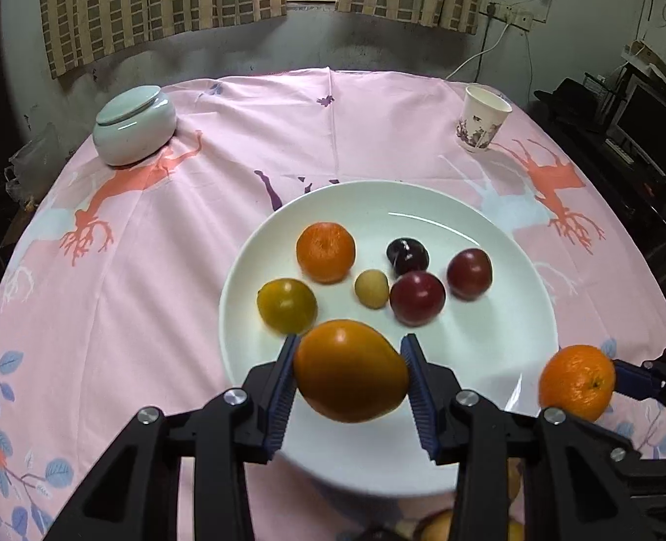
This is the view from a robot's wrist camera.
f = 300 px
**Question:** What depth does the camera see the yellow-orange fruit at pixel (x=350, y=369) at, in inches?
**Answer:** 3.7 in

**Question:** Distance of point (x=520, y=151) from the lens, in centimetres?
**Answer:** 38.2 cm

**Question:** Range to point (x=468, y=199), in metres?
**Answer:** 0.318 m

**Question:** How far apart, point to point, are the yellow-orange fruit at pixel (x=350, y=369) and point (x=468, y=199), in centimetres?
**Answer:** 29.4 cm

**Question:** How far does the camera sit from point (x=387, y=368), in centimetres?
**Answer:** 9.6 cm

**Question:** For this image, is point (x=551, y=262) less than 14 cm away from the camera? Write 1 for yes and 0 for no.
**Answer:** 0

